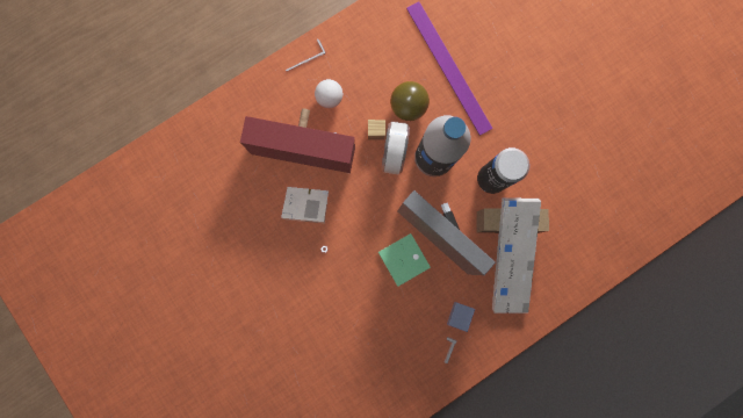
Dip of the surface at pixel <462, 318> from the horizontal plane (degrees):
0°
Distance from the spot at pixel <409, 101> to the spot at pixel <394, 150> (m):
0.092 m
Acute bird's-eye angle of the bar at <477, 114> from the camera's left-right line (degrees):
61°
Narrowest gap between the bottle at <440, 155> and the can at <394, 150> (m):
0.020 m
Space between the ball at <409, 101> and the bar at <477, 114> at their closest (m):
0.057 m
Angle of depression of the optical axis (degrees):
84°
